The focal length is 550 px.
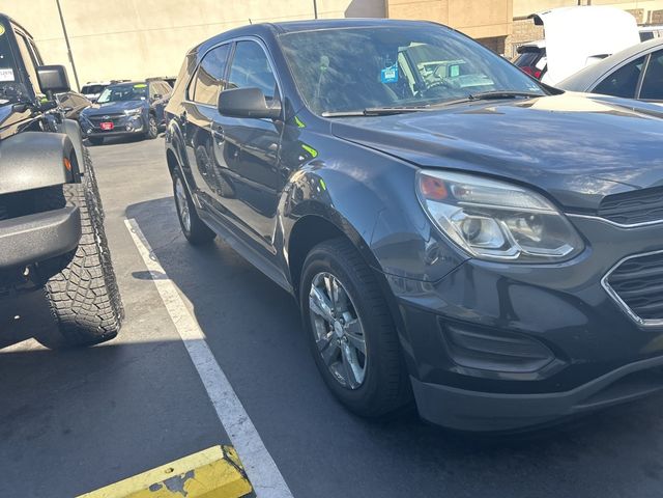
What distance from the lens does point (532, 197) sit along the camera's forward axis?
1815 millimetres

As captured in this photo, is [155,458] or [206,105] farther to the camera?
[206,105]

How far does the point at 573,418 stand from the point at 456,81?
2.00m

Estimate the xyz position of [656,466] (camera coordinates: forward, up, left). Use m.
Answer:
(2.13, -0.83, -1.25)

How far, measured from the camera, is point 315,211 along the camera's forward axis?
2.45 metres

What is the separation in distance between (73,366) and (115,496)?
130 centimetres

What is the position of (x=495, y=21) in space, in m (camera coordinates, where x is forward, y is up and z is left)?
(34.53, 14.16, -10.22)

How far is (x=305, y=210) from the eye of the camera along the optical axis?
254cm

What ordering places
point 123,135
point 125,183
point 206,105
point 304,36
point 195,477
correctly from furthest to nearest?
point 123,135 > point 125,183 > point 206,105 > point 304,36 > point 195,477

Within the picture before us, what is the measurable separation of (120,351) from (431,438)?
1960 mm

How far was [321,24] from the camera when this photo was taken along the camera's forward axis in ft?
11.0

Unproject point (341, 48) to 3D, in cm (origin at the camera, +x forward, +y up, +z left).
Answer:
(313, 113, -6)

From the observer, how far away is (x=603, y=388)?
1.80 m

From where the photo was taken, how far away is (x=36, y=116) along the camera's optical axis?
3.73 metres

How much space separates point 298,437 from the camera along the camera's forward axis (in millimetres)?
2465

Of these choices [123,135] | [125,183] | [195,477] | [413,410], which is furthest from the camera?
[123,135]

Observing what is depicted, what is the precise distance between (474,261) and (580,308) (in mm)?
350

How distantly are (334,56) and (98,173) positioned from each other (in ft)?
28.3

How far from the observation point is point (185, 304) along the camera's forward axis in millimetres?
4016

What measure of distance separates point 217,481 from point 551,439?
138cm

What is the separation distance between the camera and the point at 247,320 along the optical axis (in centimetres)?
367

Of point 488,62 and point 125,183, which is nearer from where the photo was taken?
point 488,62

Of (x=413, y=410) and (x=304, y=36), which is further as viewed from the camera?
(x=304, y=36)
